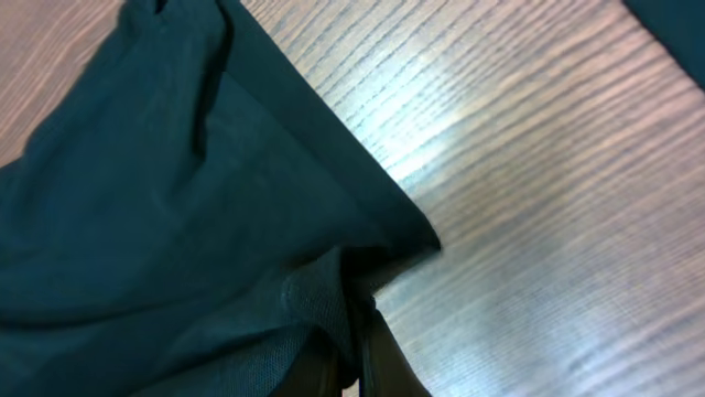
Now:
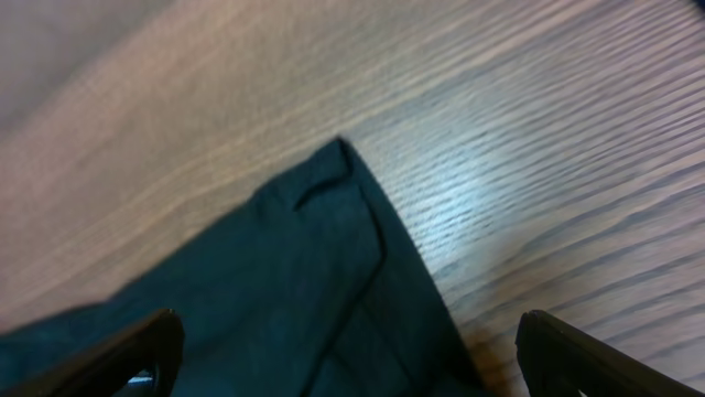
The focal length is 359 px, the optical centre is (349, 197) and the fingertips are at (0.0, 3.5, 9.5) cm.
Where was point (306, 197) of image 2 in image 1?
[163, 1]
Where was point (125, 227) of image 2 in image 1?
[27, 88]
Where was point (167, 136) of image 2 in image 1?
out of view
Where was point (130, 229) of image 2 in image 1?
[32, 88]
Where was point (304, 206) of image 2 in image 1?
[164, 9]
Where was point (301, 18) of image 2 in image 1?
out of view
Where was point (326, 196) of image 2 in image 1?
out of view
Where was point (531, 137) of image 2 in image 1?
out of view
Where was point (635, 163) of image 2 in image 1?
out of view
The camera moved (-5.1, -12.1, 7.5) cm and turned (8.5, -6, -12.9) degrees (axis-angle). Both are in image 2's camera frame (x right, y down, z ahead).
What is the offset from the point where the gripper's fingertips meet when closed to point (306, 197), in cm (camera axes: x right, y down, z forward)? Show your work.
In image 1: (163, 1)
Lens distortion: small
With the camera's turn undone = (163, 1) rotated by (-8.5, 6, 12.9) degrees = (256, 43)
Disparity in y = 43 - 197 = -154 px
Pixels from centre = 43 - 197 = -154 px
Depth = (focal length * move down - pixels from centre * move ahead) / disparity = (359 * (-12.1) - (-154) * 7.5) / (-154) = (-4343.9 - (-1155)) / (-154) = -3188.9 / (-154) = 20.7 cm
Right of the camera = (x - centre x) * depth / focal length = (306 - 349) * 20.7 / 359 = -2.5 cm
Down from the camera = (y - centre y) * depth / focal length = (197 - 197) * 20.7 / 359 = 0.0 cm
Offset = (right, down, depth) - fingertips = (-2.5, 0.0, 20.7) - (0.0, 3.5, 9.5) = (-2.5, -3.5, 11.2) cm
Between the fingers? no
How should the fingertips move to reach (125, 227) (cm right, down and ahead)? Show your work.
In image 1: (27, 88)
Lens distortion: small
With the camera's turn undone = (27, 88) rotated by (-8.5, 6, 12.9) degrees = (123, 93)
Disparity in y = 93 - 227 = -134 px
Pixels from centre = 93 - 197 = -104 px
Depth = (focal length * move down - pixels from centre * move ahead) / disparity = (359 * (-12.1) - (-104) * 7.5) / (-134) = (-4343.9 - (-780)) / (-134) = -3563.9 / (-134) = 26.6 cm
Right of the camera ≈ -16.8 cm
Down from the camera ≈ 2.3 cm
Offset = (right, down, depth) - fingertips = (-16.8, 2.3, 26.6) - (0.0, 3.5, 9.5) = (-16.8, -1.2, 17.1) cm
Between the fingers? no
